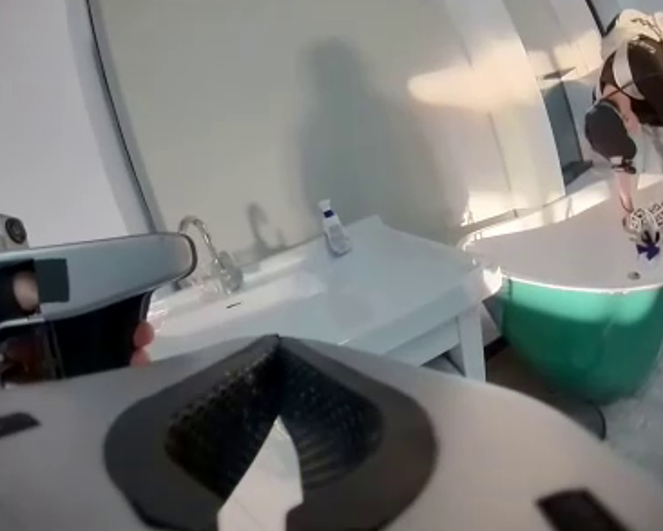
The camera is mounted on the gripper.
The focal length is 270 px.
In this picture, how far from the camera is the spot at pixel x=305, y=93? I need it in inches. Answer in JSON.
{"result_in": 32.8}

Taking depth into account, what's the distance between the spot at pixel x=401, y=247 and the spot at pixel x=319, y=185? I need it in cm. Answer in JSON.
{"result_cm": 41.9}

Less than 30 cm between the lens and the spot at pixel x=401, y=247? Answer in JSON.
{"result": false}

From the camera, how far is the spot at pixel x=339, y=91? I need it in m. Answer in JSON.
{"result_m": 0.861}

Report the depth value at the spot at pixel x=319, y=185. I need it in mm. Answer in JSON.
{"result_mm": 930}

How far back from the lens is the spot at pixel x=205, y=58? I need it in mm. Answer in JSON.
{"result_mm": 716}

